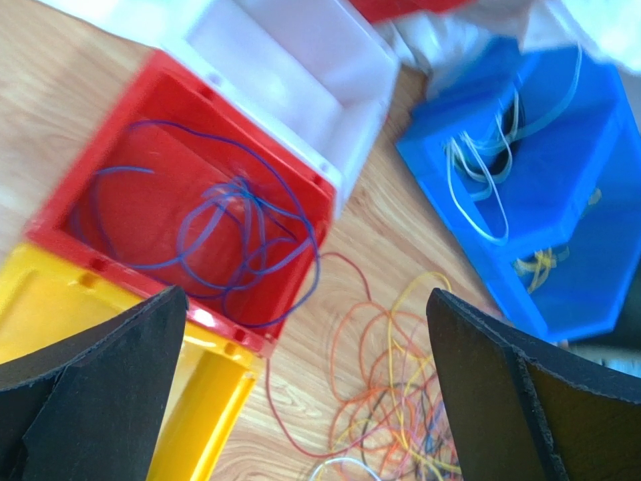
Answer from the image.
[request] Judging by depth only, is the surface at [396, 45] nearer to the viewer than the surface at [167, 316]?
a) No
b) Yes
[reply] a
[request] Order the surface at [376, 264] and the surface at [125, 100] by distance to the camera: which is closest?
a) the surface at [376, 264]
b) the surface at [125, 100]
[reply] b
[request] How far do you reckon the surface at [419, 31] is from the surface at [275, 25]?
a) 14.0 cm
b) 9.8 cm
[reply] a
